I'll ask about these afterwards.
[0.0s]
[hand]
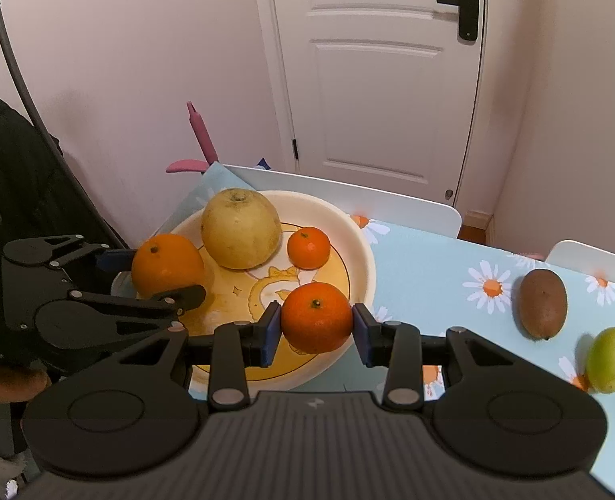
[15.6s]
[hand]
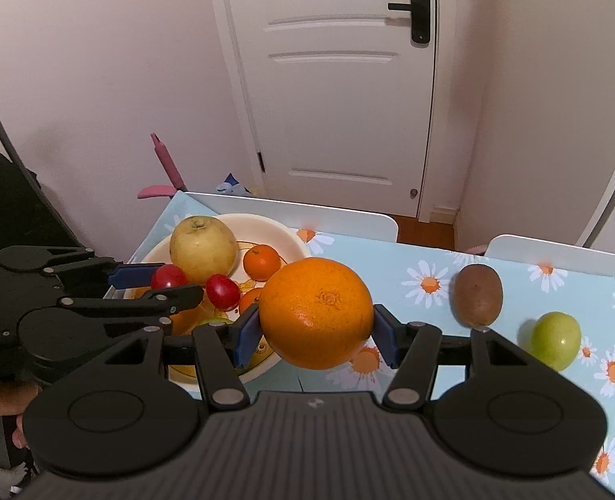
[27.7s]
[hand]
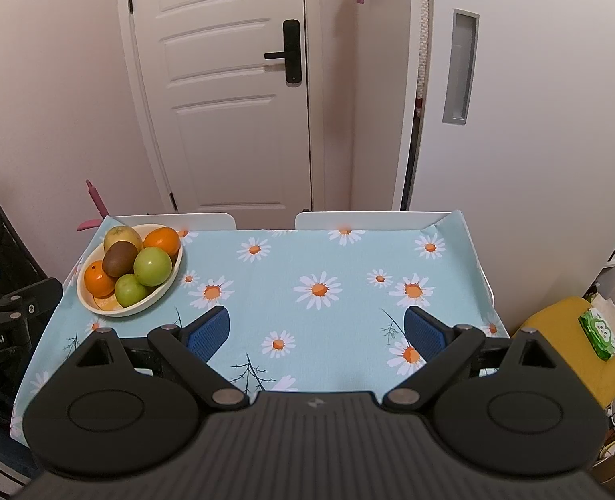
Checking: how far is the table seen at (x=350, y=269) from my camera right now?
Maybe 17.6 inches.
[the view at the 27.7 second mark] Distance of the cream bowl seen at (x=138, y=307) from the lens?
Maybe 14.1 inches.
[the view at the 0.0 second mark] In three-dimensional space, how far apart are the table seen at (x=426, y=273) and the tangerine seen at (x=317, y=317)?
6.5 inches or so.
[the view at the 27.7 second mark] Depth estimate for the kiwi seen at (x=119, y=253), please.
The depth is 15.1 inches.
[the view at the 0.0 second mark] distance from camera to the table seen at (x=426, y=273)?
That's 10.0 inches.
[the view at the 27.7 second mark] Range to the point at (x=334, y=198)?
Approximately 58.8 inches.
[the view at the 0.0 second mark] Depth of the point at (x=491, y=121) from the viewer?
Close to 34.2 inches.
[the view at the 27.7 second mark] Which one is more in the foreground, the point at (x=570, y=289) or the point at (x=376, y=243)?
the point at (x=376, y=243)
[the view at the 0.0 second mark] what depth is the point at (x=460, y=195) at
It's roughly 46.3 inches from the lens.
